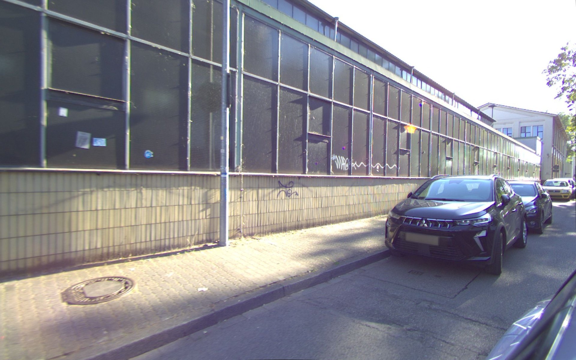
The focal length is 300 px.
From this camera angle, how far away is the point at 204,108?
5392mm

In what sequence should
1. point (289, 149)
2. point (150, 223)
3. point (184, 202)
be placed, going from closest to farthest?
point (150, 223), point (184, 202), point (289, 149)

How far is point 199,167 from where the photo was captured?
528cm

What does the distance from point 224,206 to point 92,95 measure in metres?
2.53

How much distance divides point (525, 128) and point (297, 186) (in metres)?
59.4

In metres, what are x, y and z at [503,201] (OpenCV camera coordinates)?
(3.81, 0.41, 5.18)

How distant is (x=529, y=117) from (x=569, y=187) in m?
36.7

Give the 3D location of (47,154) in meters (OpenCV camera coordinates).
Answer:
(-3.01, -0.28, 3.79)

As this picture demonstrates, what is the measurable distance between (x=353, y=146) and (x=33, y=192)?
7.18 metres

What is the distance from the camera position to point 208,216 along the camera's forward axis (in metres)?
5.33

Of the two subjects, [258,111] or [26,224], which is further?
[258,111]

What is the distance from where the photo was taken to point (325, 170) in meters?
7.74

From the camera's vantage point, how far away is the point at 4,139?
3517 millimetres

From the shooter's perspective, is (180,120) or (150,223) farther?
(180,120)

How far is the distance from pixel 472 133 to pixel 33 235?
1939cm

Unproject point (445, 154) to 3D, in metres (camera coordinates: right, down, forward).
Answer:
(7.45, -0.96, 13.79)

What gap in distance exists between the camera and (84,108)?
13.4 ft

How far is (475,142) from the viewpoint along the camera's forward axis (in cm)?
1726

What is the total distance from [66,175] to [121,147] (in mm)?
782

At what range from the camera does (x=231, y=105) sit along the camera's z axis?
524 centimetres

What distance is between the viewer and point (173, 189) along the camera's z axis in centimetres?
485

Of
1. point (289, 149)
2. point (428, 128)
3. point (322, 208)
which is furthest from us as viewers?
point (428, 128)

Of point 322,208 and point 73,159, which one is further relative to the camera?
point 322,208
